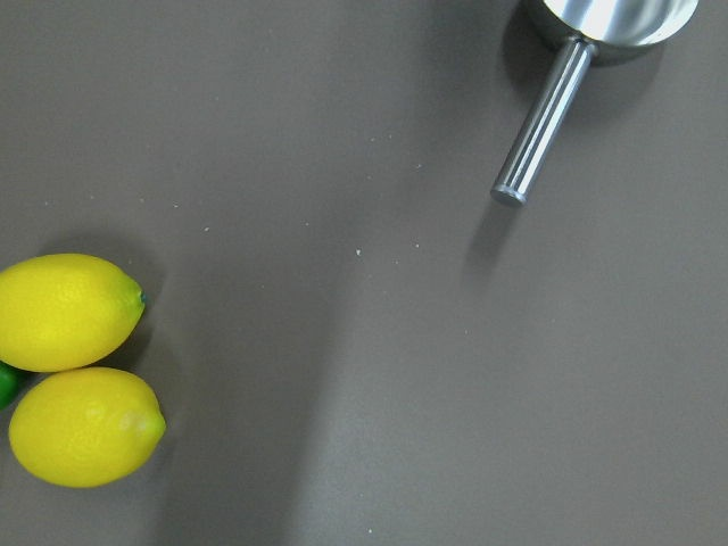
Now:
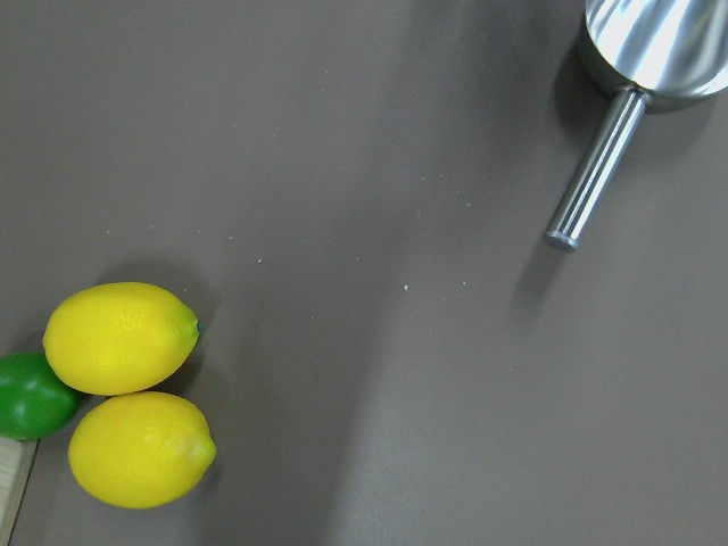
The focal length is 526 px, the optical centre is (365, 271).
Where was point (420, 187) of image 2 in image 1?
[369, 148]
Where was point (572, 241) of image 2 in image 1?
[520, 196]
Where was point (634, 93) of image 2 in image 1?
[579, 44]
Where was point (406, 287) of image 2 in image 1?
[359, 251]
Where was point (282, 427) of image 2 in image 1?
[236, 399]
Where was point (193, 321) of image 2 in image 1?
[137, 292]
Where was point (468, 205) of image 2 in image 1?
[418, 166]
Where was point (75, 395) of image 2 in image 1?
[15, 373]
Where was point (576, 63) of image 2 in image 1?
[523, 16]
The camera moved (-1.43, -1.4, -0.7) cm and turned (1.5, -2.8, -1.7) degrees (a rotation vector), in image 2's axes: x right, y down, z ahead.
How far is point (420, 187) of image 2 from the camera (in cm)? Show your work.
Same point in image 1: (369, 148)
Lens distortion: small
Corrected for the turn = (369, 148) rotated by (-1.5, 2.8, 1.7) degrees = (398, 163)
Parallax in y = 163 − 187 = -24 px
Pixels from centre = 163 − 271 = -108 px
Depth = (focal length × move down − pixels from centre × move ahead) / parallax = (526 × (-1.4) − (-108) × (-0.7)) / (-24) = (-736.4 − 75.6) / (-24) = -812 / (-24) = 33.8 cm
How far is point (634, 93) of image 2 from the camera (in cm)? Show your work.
Same point in image 1: (579, 44)
Lens distortion: small
Corrected for the turn = (579, 44) rotated by (-1.5, 2.8, 1.7) degrees = (614, 62)
Parallax in y = 62 − 93 = -31 px
Pixels from centre = 62 − 271 = -209 px
Depth = (focal length × move down − pixels from centre × move ahead) / parallax = (526 × (-1.4) − (-209) × (-0.7)) / (-31) = (-736.4 − 146.3) / (-31) = -882.7 / (-31) = 28.5 cm
